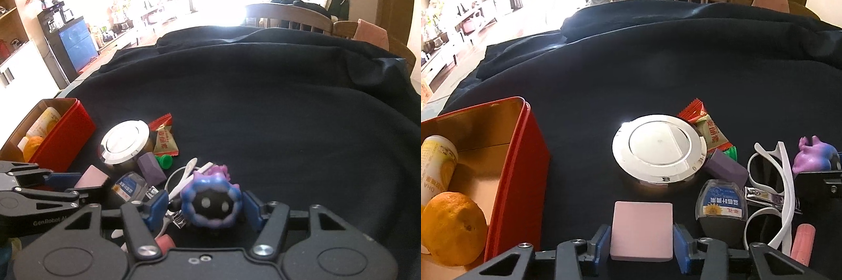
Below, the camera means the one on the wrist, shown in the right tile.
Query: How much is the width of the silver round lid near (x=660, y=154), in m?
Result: Roughly 0.074 metres
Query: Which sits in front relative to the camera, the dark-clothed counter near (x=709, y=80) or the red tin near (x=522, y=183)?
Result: The red tin
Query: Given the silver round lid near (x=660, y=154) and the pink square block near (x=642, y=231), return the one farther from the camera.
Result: The silver round lid
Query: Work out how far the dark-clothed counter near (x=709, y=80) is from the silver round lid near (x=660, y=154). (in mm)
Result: Roughly 153 millimetres
